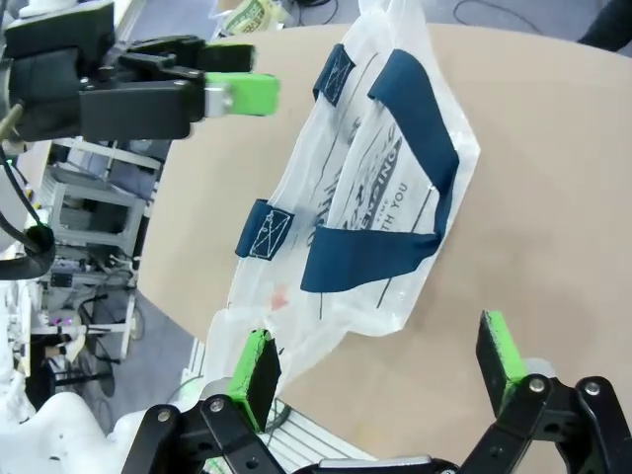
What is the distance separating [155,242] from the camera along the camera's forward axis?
0.636m

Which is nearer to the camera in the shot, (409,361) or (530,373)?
(530,373)

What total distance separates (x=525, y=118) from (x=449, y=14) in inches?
58.07

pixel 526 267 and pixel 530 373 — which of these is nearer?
pixel 530 373

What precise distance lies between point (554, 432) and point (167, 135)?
0.710 feet

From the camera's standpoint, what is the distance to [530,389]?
0.080m

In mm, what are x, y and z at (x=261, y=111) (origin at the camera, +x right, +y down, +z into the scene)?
(-34, -76, 194)

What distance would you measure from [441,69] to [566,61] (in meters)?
0.183

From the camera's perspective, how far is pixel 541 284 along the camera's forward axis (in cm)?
34.6

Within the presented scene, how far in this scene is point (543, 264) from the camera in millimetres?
349

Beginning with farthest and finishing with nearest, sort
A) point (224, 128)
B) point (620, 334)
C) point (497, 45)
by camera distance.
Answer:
point (224, 128)
point (497, 45)
point (620, 334)

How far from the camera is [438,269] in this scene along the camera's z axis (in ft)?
1.325

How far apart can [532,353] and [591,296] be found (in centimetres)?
9.3

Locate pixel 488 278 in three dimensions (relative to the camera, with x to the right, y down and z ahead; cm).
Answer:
(19.0, 3.9, 37.6)

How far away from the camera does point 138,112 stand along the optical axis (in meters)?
0.170

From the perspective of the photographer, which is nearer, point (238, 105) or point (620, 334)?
point (238, 105)

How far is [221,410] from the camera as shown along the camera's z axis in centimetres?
8.8

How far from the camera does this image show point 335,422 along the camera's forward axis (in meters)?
0.421

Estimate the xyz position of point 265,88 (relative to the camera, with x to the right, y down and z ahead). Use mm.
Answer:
(-31, -88, 188)

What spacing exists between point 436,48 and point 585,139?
9.69 inches

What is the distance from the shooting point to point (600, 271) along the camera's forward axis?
1.034 ft

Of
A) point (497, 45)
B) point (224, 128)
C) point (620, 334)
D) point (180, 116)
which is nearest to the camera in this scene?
point (180, 116)
